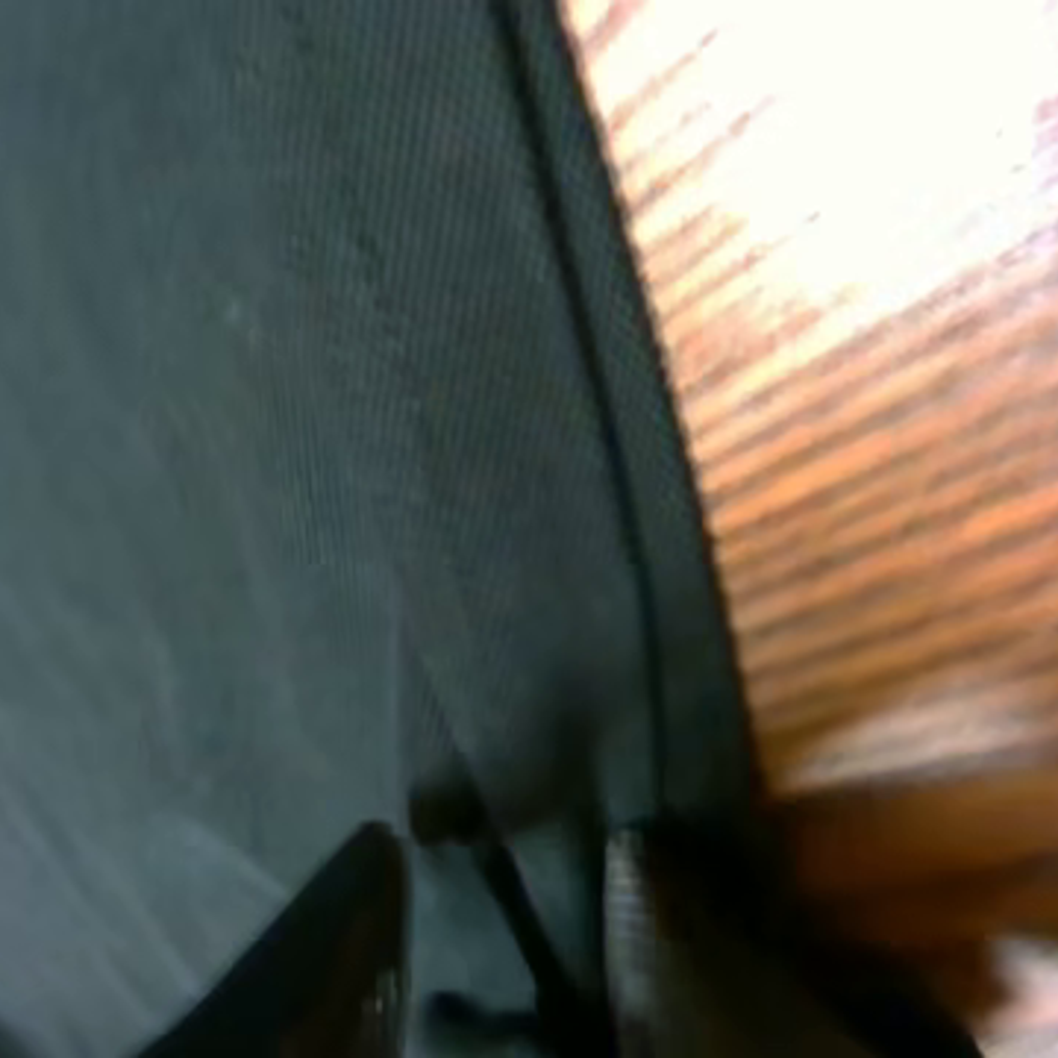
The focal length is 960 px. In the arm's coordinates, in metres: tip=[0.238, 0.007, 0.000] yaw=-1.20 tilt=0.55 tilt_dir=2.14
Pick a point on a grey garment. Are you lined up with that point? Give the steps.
Grey garment: at (133, 471)
Where the gripper would land: (534, 834)
Gap right in the picture ~ -0.059 m
Gap up in the picture ~ 0.024 m
Picture right, in the arm's axes = (cos(yaw), sin(yaw)) = (cos(-1.20), sin(-1.20)) = (0.362, -0.932)
Picture up, in the arm's axes = (-sin(yaw), cos(yaw)) = (0.932, 0.362)
Move = gap right * picture right + gap up * picture up = -0.059 * (0.362, -0.932) + 0.024 * (0.932, 0.362) = (0.001, 0.064) m
Target = tip + move = (0.238, 0.007) + (0.001, 0.064) = (0.239, 0.071) m
Length of the move = sqrt(0.001**2 + 0.064**2) = 0.064 m
Lined up (within 0.02 m)? 0.064 >= 0.02, so no
